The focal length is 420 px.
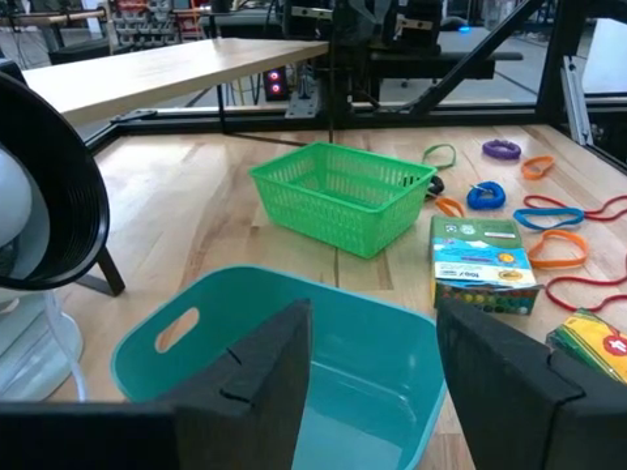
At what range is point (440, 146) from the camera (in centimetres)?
61.5

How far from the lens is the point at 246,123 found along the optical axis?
720 millimetres

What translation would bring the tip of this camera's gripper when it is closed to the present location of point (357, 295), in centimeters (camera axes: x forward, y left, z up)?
(12.4, -0.8, -1.3)

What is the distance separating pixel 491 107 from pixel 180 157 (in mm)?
523

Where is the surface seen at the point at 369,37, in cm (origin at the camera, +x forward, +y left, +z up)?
(46.6, -6.2, 21.9)

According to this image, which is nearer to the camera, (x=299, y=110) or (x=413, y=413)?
(x=413, y=413)

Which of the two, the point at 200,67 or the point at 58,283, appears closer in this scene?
the point at 58,283

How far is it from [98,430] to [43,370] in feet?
0.933

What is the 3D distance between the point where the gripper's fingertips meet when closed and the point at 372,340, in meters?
0.136

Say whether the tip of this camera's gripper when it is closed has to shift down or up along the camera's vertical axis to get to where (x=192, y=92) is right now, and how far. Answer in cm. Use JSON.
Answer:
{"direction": "up", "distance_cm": 14.5}

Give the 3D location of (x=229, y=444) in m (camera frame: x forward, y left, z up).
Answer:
(0.048, 0.009, -0.024)

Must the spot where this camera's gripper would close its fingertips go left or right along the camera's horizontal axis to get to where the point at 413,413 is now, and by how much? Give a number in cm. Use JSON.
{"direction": "right", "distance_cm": 3.9}

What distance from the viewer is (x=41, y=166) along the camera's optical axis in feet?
0.816

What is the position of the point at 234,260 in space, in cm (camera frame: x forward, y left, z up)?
(38.3, 7.0, -2.3)

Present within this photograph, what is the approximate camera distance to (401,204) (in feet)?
1.168

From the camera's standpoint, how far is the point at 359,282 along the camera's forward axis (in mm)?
344

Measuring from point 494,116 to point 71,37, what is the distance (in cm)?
596.0

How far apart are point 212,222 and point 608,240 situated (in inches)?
15.16

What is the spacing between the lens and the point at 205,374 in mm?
66

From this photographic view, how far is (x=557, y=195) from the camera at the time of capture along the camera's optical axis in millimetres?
462

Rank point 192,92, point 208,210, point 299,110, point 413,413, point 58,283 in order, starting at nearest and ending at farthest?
point 58,283 < point 413,413 < point 192,92 < point 208,210 < point 299,110

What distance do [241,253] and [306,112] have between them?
0.401 m

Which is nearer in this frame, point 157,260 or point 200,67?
point 157,260

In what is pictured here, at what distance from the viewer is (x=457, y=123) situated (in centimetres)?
70.1

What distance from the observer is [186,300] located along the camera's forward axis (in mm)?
248

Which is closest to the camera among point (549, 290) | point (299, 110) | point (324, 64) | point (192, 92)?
point (549, 290)

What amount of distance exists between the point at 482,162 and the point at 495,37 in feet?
0.733
